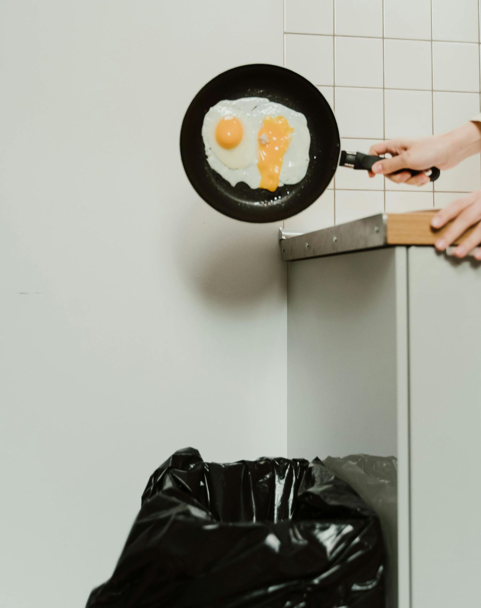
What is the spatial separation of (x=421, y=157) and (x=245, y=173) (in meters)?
0.37

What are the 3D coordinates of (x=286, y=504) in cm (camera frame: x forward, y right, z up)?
(102, 9, -40)

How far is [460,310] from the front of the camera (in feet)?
2.60

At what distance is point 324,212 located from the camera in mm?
1400

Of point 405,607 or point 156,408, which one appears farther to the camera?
point 156,408

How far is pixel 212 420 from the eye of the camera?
1.37 metres

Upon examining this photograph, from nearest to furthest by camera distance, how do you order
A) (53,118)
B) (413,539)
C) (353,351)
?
(413,539) < (353,351) < (53,118)

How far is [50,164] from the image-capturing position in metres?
1.32

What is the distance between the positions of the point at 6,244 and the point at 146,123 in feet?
1.59

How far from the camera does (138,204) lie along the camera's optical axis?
4.40 ft

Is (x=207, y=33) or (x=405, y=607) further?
(x=207, y=33)

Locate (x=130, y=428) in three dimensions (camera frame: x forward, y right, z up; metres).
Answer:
(1.34, -0.29, -0.33)

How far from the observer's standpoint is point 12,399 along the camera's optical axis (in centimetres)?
131

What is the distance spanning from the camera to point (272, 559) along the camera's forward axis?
2.34 ft

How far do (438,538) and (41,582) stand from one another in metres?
1.03

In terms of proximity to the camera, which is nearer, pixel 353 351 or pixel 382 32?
pixel 353 351

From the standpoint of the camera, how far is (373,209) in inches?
55.7

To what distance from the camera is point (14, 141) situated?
1308mm

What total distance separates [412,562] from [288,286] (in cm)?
77

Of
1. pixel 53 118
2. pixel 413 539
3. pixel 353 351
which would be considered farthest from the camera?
pixel 53 118

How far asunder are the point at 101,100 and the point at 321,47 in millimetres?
612

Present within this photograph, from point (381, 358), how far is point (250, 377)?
0.60 meters

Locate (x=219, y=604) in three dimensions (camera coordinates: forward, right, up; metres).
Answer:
(0.72, -0.03, -0.43)
